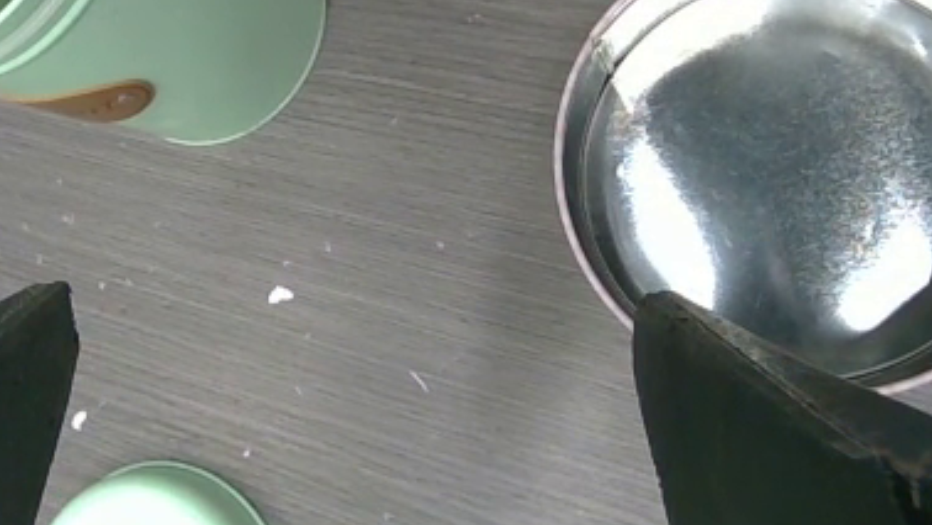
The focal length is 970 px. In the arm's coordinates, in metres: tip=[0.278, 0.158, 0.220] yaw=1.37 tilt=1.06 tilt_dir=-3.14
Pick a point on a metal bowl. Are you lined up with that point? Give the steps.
Metal bowl: at (829, 122)
Going straight down, the gripper lands at: (560, 327)
Offset right in the image ≈ 0.091 m
Offset up in the image ≈ 0.064 m
Image right, in the arm's axes = (cos(yaw), sin(yaw)) = (cos(1.37), sin(1.37)) = (0.199, 0.980)
Image up, in the arm's axes = (-sin(yaw), cos(yaw)) = (-0.980, 0.199)
Move = offset right × image right + offset up × image up = 0.091 × (0.199, 0.980) + 0.064 × (-0.980, 0.199) = (-0.045, 0.102) m
Goal = tip + move = (0.278, 0.158) + (-0.045, 0.102) = (0.233, 0.260) m
Length of the move = √((-0.045)² + 0.102²) = 0.111 m
Lined up (within 0.02 m)? 0.111 ≥ 0.02, so no
